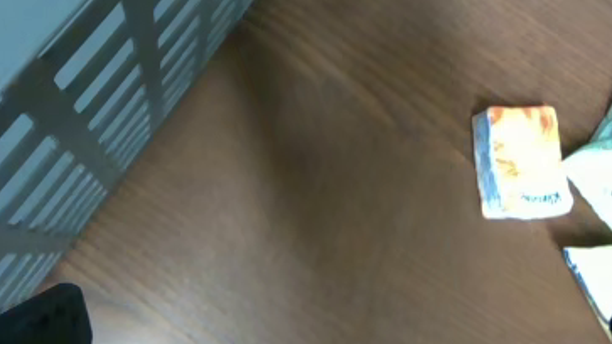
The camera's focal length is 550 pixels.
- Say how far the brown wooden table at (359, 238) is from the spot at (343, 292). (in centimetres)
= 3.5
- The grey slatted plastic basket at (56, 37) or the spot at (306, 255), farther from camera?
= spot at (306, 255)
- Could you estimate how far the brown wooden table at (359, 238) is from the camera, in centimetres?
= 35.7
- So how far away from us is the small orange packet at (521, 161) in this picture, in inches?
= 14.0
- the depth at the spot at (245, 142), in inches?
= 14.1
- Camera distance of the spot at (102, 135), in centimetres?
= 20.3
